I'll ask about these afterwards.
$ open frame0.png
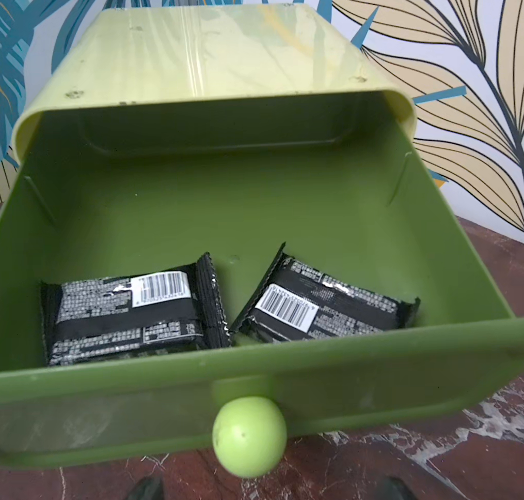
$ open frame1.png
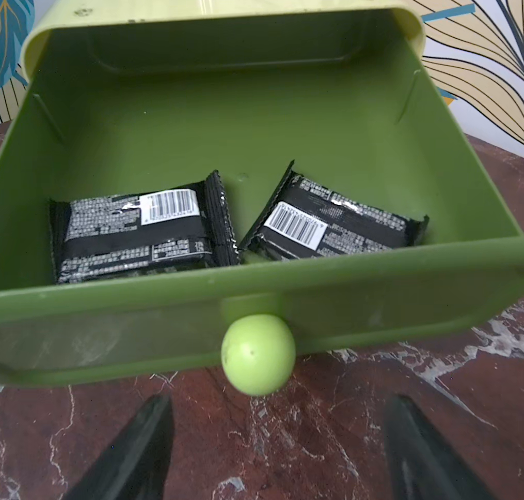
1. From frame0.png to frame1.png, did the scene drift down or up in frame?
up
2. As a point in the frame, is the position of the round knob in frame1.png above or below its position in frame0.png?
above
